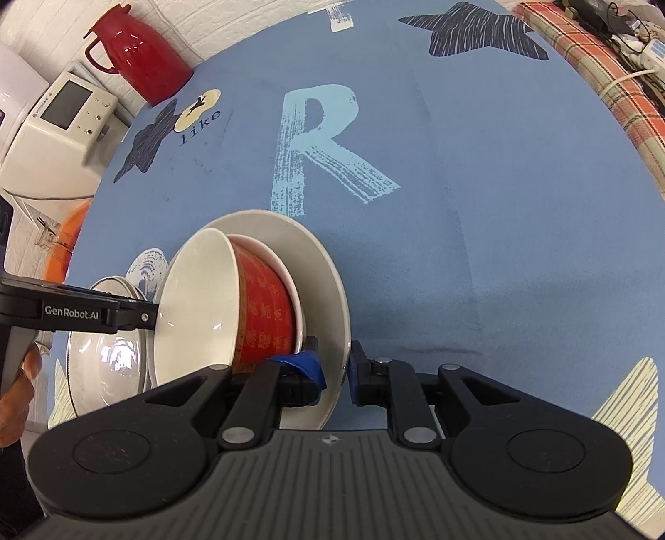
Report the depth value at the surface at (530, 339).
The depth is 159 millimetres.
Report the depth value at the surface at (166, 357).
The depth is 159 millimetres.
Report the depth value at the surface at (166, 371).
The depth is 153 millimetres.
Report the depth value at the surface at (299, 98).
The depth is 339 millimetres.
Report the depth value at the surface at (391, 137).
The depth is 259 millimetres.
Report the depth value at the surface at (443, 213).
The depth is 213 millimetres.
